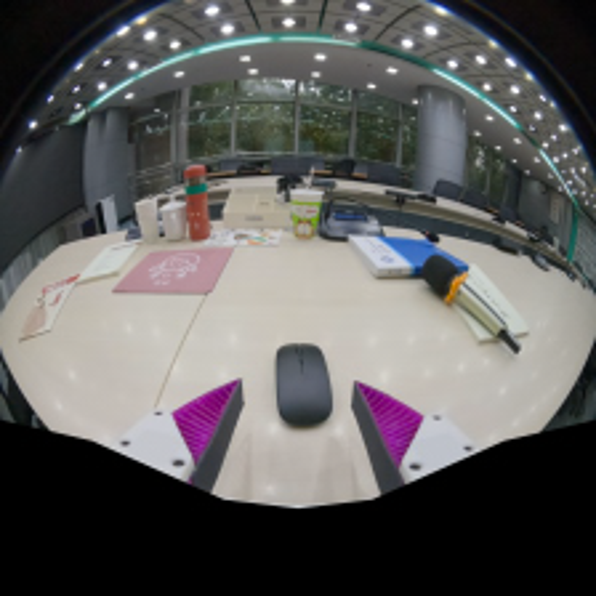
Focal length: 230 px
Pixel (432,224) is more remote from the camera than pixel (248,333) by 1979 millimetres.
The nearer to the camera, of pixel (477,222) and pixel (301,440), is pixel (301,440).
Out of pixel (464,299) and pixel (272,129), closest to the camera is pixel (464,299).
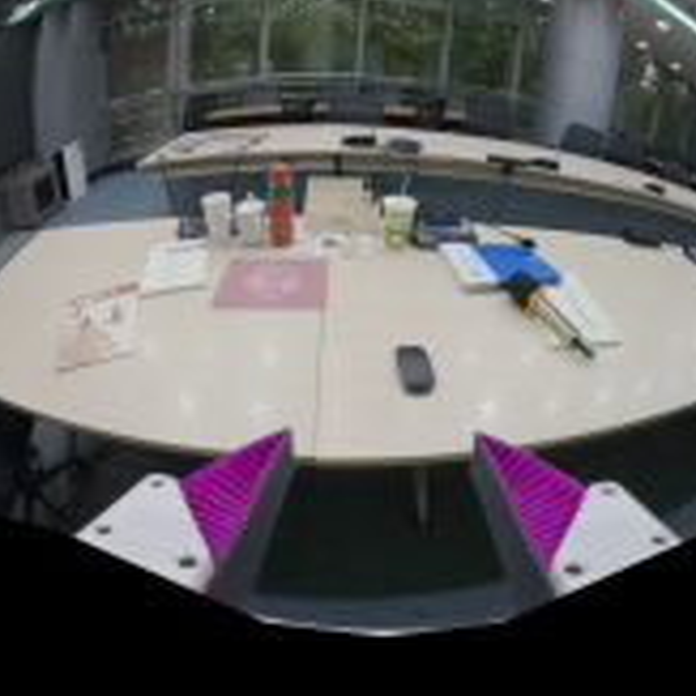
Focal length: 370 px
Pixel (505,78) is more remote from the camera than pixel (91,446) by 3082 millimetres.
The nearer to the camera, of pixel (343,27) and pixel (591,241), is pixel (591,241).
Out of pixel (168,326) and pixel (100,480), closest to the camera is pixel (168,326).
